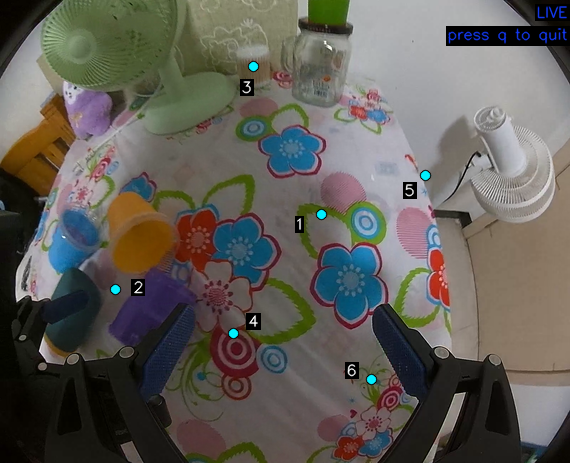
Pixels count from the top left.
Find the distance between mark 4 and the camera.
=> 0.192 m.
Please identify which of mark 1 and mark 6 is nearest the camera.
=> Mark 6.
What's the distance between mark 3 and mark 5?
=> 0.682 m.
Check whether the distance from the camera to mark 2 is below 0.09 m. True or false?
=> False.
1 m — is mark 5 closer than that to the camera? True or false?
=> True.
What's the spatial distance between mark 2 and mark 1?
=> 0.260 m.
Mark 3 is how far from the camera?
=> 0.268 m.
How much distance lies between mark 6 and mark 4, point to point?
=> 0.143 m.
